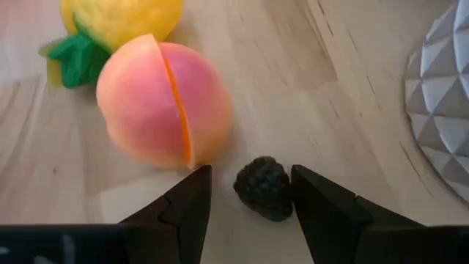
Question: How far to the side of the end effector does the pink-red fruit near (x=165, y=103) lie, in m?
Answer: Roughly 0.034 metres to the left for the pink-red fruit near (x=165, y=103).

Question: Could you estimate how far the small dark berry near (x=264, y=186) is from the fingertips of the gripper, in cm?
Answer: It's 1.3 centimetres.

